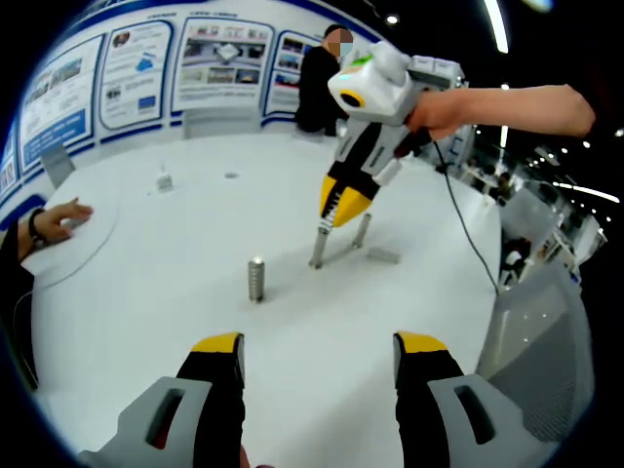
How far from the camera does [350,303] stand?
23.3 cm

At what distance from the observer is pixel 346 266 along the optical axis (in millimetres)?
285

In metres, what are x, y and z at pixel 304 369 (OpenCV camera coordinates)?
(-0.010, 0.118, 0.161)

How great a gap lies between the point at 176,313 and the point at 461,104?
15.60 inches

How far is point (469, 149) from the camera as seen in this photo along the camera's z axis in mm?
3751

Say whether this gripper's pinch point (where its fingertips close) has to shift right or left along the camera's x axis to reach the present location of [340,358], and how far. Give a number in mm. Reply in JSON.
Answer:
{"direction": "right", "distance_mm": 21}

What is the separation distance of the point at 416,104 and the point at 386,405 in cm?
29.9

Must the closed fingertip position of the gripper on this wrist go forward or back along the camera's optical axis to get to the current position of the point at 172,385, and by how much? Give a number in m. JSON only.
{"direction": "back", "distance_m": 0.074}

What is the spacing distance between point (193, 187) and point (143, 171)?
0.254 meters

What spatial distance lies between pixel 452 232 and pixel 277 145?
72.5 cm

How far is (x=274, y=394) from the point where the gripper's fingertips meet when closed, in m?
0.084

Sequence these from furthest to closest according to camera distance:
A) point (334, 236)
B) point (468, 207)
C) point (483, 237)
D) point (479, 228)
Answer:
point (468, 207) > point (479, 228) > point (483, 237) > point (334, 236)

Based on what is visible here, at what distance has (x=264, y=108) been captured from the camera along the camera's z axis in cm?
189.9

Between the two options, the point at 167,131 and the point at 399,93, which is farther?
the point at 167,131

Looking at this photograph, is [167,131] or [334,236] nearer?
[334,236]

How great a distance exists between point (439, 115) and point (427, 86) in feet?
13.240

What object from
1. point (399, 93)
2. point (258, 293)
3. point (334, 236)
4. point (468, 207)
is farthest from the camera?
point (468, 207)

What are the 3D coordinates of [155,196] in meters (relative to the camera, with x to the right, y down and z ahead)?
(-0.334, -0.089, 0.332)

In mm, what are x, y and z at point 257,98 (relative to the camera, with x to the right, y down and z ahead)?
(-612, -1487, 1776)

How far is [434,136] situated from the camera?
0.206 meters

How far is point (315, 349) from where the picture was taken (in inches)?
7.06

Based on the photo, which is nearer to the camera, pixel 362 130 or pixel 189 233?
pixel 362 130

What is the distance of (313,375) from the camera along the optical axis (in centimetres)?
15.7

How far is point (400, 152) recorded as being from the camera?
0.185 m

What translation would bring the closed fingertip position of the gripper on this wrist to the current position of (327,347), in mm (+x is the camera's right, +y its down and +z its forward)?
(8, 48, 68)

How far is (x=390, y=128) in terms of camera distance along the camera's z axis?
18.0cm
